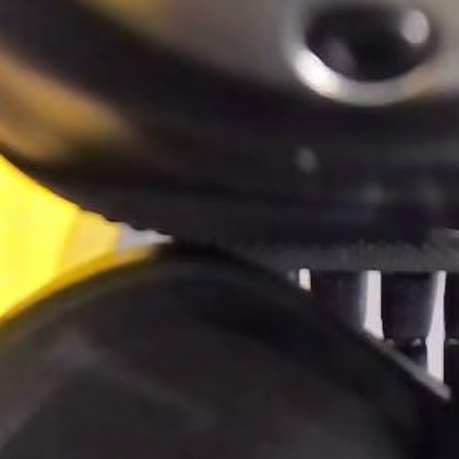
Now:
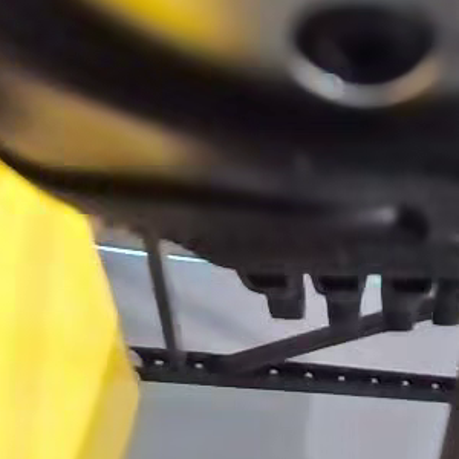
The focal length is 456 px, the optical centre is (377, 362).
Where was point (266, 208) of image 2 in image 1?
on the gripper
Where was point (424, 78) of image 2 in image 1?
moved
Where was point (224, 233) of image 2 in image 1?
on the gripper
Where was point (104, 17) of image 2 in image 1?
on the gripper
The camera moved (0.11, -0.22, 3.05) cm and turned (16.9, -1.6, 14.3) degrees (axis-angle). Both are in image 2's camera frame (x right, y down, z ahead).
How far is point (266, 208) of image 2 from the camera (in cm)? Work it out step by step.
In image 1: it moves with the camera, so can't triangulate
Depth ≈ 4.3 cm
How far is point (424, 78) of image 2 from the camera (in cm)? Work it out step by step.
In image 1: it moved, so can't triangulate
Depth ≈ 3.7 cm
